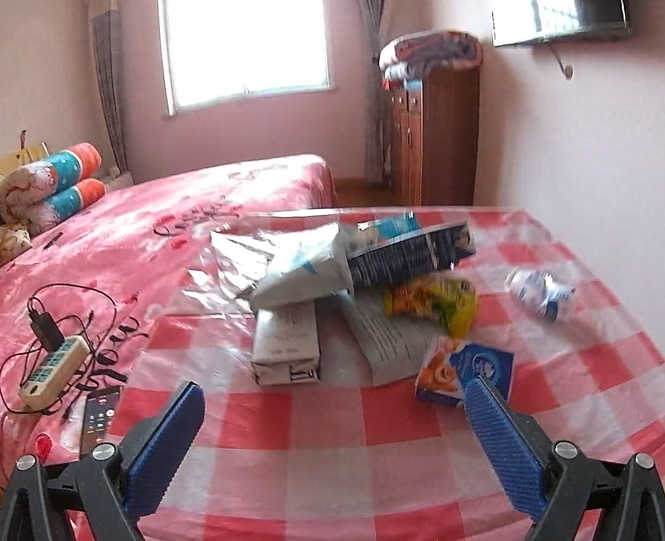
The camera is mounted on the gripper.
From the camera, how far is the pink bed at pixel <75, 274>?
72.4 cm.
From the camera, how far is the crumpled white-and-blue wrapper at pixel <542, 293>?
30.7 cm.
From the camera, how far is the yellow wrapper at pixel <439, 295>?
27.9 cm.
From the camera, how far is the phone at pixel <99, 417>?
32.0 cm.
From the camera, how far is the grey paper bag at pixel <302, 274>?
27.0 cm.
